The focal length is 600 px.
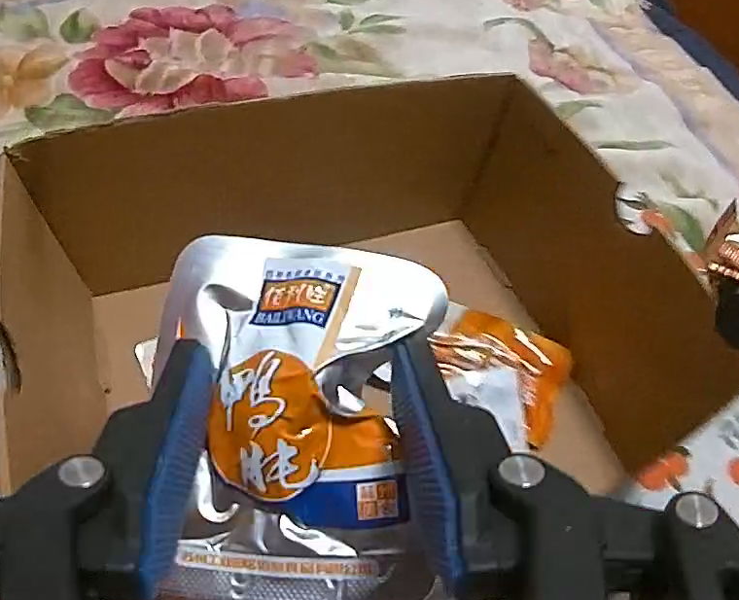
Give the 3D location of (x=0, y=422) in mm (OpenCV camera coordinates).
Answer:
(-120, 46, 170)

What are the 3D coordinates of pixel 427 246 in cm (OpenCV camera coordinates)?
(4.1, -3.7, 41.7)

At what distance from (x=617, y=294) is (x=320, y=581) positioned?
0.862 ft

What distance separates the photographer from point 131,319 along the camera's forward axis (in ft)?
1.123

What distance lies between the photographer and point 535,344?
1.174 feet

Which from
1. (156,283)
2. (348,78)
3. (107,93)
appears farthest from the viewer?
(348,78)

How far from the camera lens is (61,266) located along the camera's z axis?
0.294 m

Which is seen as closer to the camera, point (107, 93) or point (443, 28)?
point (107, 93)

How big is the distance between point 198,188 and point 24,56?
414mm

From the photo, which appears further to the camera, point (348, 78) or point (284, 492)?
point (348, 78)

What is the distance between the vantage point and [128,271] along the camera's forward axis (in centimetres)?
34.1

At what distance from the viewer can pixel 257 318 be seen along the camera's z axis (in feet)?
0.415

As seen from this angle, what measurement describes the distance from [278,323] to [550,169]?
0.267 metres

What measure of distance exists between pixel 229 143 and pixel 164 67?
1.049 feet

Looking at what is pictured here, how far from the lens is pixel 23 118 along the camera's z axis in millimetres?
484

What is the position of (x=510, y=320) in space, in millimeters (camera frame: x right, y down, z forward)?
(93, 15, 389)

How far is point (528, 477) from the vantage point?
82mm

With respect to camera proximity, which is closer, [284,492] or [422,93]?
[284,492]

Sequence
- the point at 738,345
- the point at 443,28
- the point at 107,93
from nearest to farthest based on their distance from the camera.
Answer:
1. the point at 738,345
2. the point at 107,93
3. the point at 443,28

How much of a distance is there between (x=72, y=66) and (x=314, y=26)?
28.6 cm

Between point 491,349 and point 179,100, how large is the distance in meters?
0.377

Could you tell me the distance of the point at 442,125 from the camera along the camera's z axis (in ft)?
1.178

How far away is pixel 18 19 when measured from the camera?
582mm
